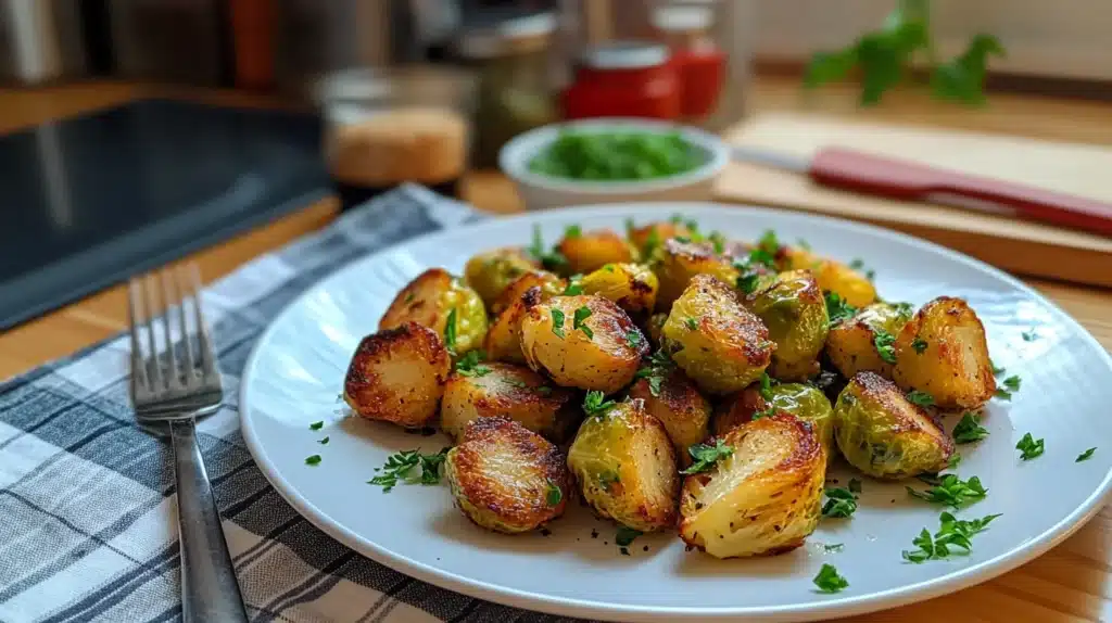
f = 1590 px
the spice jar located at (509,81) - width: 5 cm.
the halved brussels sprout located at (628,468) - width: 3 cm.
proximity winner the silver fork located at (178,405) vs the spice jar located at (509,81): The silver fork.
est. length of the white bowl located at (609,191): 10 cm.
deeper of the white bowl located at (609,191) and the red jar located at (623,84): The red jar.
